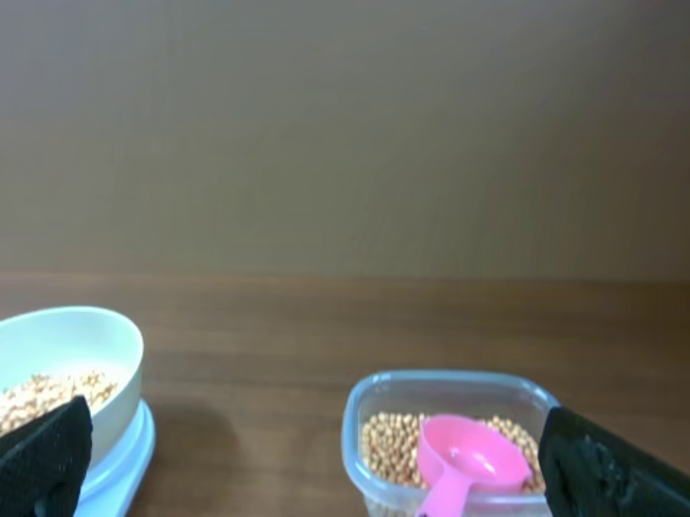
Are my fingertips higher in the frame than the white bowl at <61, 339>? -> no
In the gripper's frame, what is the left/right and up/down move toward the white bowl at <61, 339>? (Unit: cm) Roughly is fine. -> left 23 centimetres; down 17 centimetres
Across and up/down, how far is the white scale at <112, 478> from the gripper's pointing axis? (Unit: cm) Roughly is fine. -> left 15 centimetres; down 22 centimetres
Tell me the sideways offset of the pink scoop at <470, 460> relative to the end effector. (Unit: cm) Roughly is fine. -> right 11 centimetres
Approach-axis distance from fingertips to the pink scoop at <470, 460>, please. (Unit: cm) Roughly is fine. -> 18 centimetres
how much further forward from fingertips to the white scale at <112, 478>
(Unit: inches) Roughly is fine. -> 7 inches
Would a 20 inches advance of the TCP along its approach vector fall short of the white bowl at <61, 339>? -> no
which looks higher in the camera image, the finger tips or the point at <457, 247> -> the point at <457, 247>
